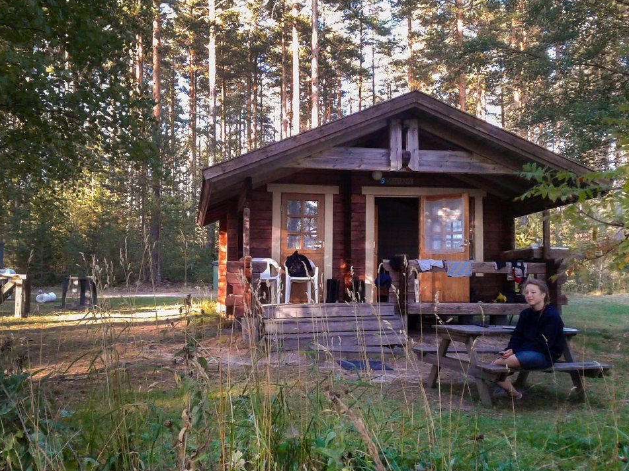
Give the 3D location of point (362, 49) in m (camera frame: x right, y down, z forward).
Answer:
(2.31, -8.94, 26.03)

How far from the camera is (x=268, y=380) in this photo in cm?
226

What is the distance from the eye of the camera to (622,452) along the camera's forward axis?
7.33 ft

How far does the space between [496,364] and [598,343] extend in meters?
3.05

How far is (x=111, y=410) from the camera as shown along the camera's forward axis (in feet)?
7.14

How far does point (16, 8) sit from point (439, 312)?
264 inches

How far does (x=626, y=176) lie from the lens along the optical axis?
1848 mm

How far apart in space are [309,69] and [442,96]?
968cm

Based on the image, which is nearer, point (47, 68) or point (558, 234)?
point (558, 234)

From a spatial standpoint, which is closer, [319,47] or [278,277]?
[278,277]

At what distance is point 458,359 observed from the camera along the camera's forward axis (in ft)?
15.5

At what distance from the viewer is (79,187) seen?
320 inches

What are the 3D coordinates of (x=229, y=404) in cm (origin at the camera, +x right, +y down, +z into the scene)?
(-35, 70, 218)

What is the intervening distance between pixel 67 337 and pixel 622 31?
556 cm

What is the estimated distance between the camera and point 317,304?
7170 mm

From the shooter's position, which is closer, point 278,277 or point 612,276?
point 612,276

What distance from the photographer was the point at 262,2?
875 inches

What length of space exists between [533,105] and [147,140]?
4.51 m

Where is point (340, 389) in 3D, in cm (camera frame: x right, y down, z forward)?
(13, 78, 271)

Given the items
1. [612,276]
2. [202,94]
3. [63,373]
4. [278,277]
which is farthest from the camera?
[202,94]

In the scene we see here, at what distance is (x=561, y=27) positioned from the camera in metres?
3.07

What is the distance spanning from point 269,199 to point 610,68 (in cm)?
731

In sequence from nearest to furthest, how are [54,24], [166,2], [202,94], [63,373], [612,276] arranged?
[612,276], [63,373], [54,24], [166,2], [202,94]
